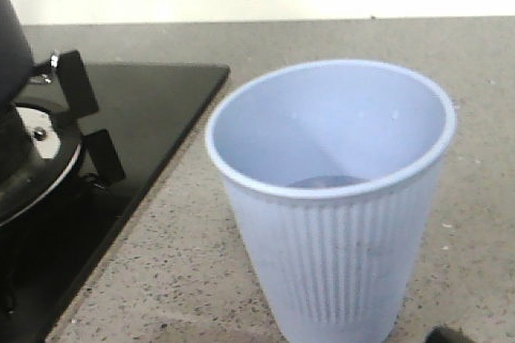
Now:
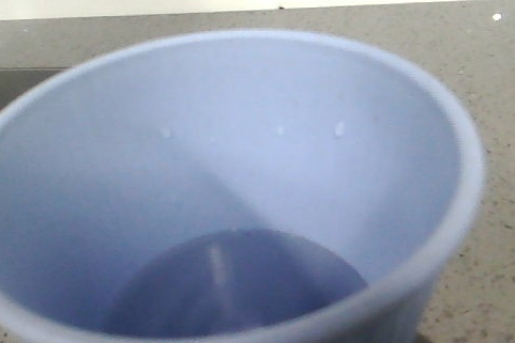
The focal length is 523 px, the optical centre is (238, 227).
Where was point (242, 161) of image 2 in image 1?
[338, 130]
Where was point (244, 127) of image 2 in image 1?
[342, 110]
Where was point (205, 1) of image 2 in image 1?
[309, 11]
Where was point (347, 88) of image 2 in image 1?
[401, 90]
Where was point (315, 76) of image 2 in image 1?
[384, 83]
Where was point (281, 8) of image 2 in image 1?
[372, 17]
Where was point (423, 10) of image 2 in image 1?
[495, 22]
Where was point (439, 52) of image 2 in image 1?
[502, 60]
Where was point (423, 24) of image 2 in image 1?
[493, 34]
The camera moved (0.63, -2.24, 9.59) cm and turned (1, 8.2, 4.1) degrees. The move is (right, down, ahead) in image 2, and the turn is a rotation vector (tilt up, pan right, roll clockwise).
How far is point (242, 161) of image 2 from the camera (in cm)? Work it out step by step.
Same point in image 1: (338, 130)
Lens distortion: small
Without the rotation = (338, 130) rotated by (-1, -8.2, -4.1) degrees = (255, 137)
Disparity in y = 137 - 161 = -24 px
Pixels from centre = 137 - 227 = -90 px
Depth = (focal length * move down - pixels from centre * move ahead) / disparity = (523 * (-2.24) - (-90) * 9.59) / (-24) = (-1171.52 - (-863.1)) / (-24) = -308.42 / (-24) = 12.9 cm
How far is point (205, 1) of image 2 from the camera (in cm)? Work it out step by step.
Same point in image 1: (309, 11)
Lens distortion: small
Without the rotation = (309, 11) rotated by (-1, -8.2, -4.1) degrees = (219, 21)
Disparity in y = 21 - 1 = 20 px
Pixels from centre = 21 - 227 = -206 px
Depth = (focal length * move down - pixels from centre * move ahead) / disparity = (523 * (-2.24) - (-206) * 9.59) / 20 = (-1171.52 - (-1975.54)) / 20 = 804.02 / 20 = 40.2 cm
